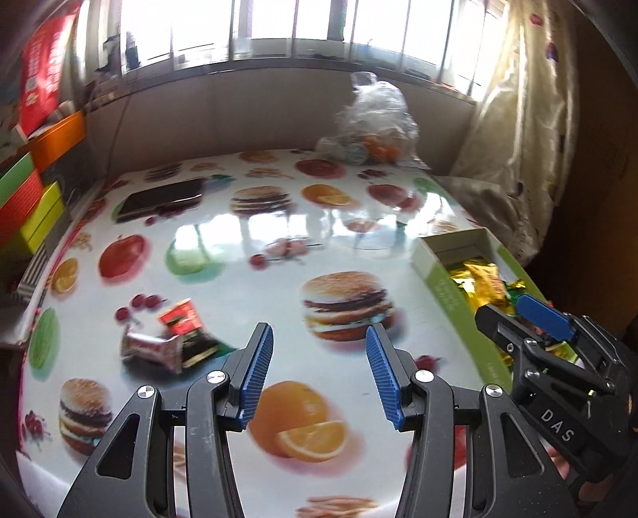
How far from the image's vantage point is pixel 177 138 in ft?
1.46

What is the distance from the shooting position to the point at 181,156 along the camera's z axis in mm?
475

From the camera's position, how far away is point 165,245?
27.8 cm

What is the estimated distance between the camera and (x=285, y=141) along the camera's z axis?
528 millimetres

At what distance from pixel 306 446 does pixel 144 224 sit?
1.187ft

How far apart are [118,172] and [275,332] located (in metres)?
0.58

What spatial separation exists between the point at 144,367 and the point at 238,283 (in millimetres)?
134

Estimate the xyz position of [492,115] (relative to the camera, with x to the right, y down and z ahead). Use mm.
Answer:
(536, -467, 495)

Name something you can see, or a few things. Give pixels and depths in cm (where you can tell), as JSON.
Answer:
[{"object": "dark phone", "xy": [159, 201], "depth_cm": 33.5}, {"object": "knotted clear plastic bag", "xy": [373, 123]}, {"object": "fruit-print table", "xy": [239, 247], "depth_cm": 28.7}]

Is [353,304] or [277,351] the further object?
[353,304]

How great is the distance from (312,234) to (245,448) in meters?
0.25

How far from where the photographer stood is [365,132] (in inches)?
17.25

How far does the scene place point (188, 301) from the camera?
222mm

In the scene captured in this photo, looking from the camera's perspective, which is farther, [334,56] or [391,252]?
[334,56]

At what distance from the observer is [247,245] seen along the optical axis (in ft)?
0.95

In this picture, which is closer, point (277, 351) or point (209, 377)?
point (209, 377)

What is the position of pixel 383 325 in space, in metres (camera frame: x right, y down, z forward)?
(0.065, 0.056, 0.230)

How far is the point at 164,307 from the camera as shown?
219 millimetres
